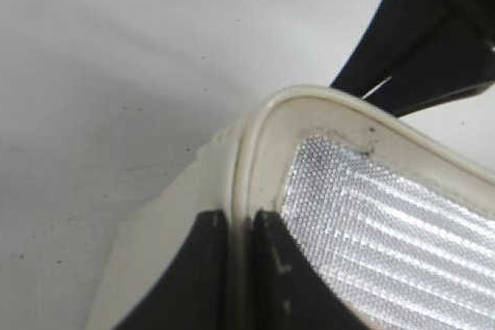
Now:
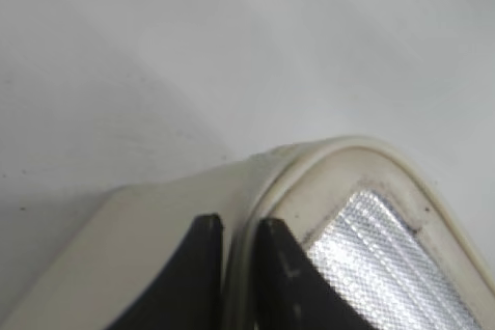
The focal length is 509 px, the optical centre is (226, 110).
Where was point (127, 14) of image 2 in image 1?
[102, 48]
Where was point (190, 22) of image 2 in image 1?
[164, 36]
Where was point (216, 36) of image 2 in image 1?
[194, 42]
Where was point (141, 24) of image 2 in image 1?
[118, 53]
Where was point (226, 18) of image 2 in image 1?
[198, 21]
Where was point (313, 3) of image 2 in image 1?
out of view
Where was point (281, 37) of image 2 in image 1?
[258, 23]
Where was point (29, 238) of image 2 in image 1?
[71, 282]
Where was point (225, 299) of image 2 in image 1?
on the gripper
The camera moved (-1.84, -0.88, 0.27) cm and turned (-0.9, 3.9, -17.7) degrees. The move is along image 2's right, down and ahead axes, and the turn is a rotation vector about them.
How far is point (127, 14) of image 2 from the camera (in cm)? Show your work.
Match in image 1: (102, 48)
Lens distortion: small
Without the rotation = (102, 48) rotated by (0.9, -3.9, 17.7) degrees = (91, -2)
Disparity in x = 91 - 127 = -36 px
Pixels from centre = 91 - 226 = -135 px
Depth = (focal length · move right - pixels from centre · move ahead) / disparity = (509 · (-1.84) - (-135) · 0.27) / (-36) = (-936.56 - (-36.45)) / (-36) = -900.11 / (-36) = 25.0 cm
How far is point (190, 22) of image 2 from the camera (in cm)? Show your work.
Match in image 1: (164, 36)
Lens distortion: small
Without the rotation = (164, 36) rotated by (0.9, -3.9, 17.7) degrees = (156, 6)
Disparity in x = 156 - 190 = -34 px
Pixels from centre = 156 - 226 = -70 px
Depth = (focal length · move right - pixels from centre · move ahead) / disparity = (509 · (-1.84) - (-70) · 0.27) / (-34) = (-936.56 - (-18.9)) / (-34) = -917.66 / (-34) = 27.0 cm
